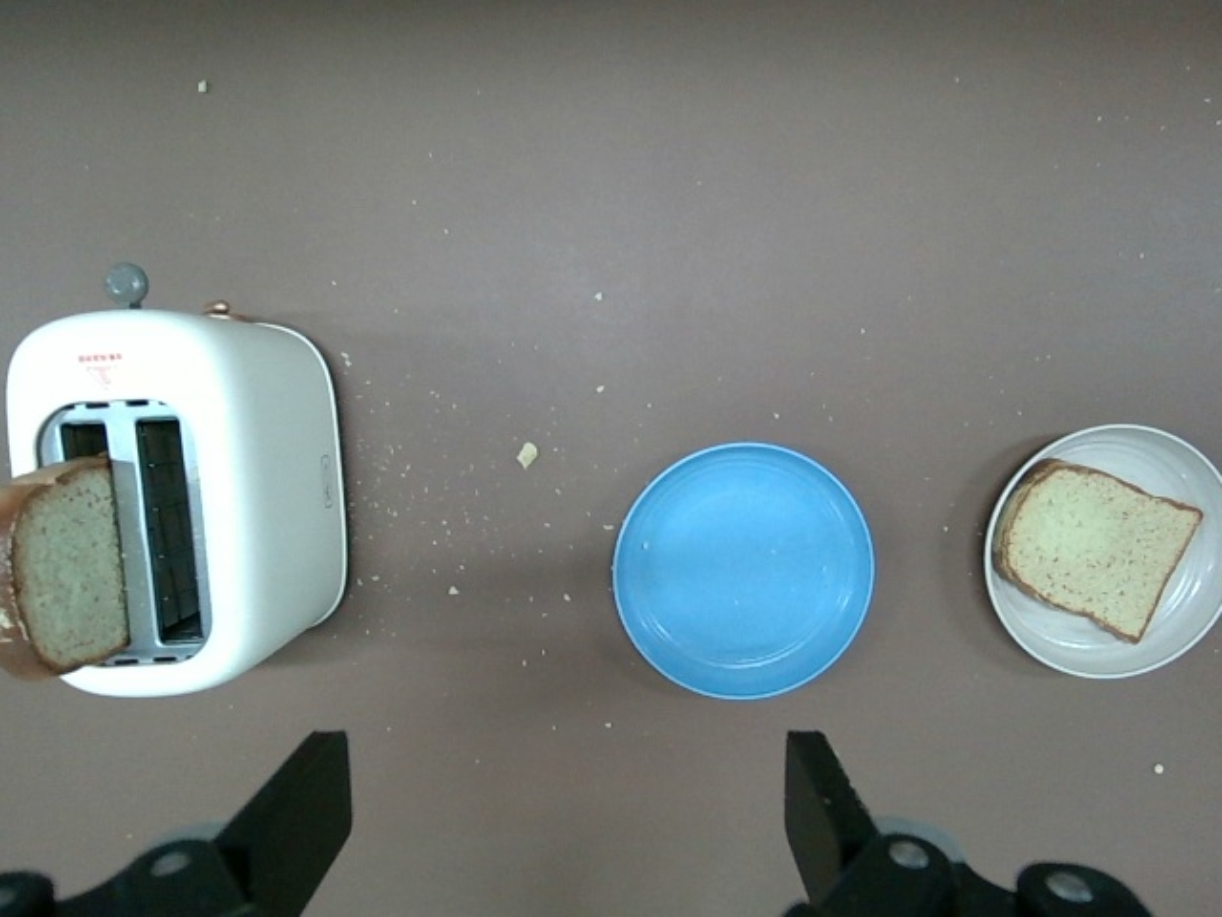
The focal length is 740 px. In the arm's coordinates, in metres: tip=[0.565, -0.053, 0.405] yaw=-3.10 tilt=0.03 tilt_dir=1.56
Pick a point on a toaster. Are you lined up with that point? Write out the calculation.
Toaster: at (210, 409)
Where the gripper would land: (605, 483)
Error right in the picture: about -0.214 m
Error up in the picture: about 0.070 m
Picture right, in the arm's axes = (cos(yaw), sin(yaw)) = (cos(-3.10), sin(-3.10)) = (-0.999, -0.042)
Picture up, in the arm's axes = (-sin(yaw), cos(yaw)) = (0.042, -0.999)
Move = error right * picture right + error up * picture up = -0.214 * (-0.999, -0.042) + 0.070 * (0.042, -0.999) = (0.217, -0.061) m
Goal = tip + move = (0.565, -0.053) + (0.217, -0.061) = (0.782, -0.114) m
Distance to move = sqrt(0.217^2 + (-0.061)^2) = 0.225 m
Lined up (within 0.02 m)? 0.225 >= 0.02, so no
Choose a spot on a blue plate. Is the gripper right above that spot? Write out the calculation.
Blue plate: at (745, 553)
Where the gripper would land: (605, 483)
Error right in the picture: about 0.108 m
Error up in the picture: about -0.056 m
Picture right, in the arm's axes = (cos(yaw), sin(yaw)) = (cos(-3.10), sin(-3.10)) = (-0.999, -0.042)
Picture up, in the arm's axes = (-sin(yaw), cos(yaw)) = (0.042, -0.999)
Move = error right * picture right + error up * picture up = 0.108 * (-0.999, -0.042) + (-0.056) * (0.042, -0.999) = (-0.110, 0.051) m
Goal = tip + move = (0.565, -0.053) + (-0.110, 0.051) = (0.455, -0.002) m
Distance to move = sqrt((-0.110)^2 + 0.051^2) = 0.121 m
Lined up (within 0.02 m)? 0.121 >= 0.02, so no
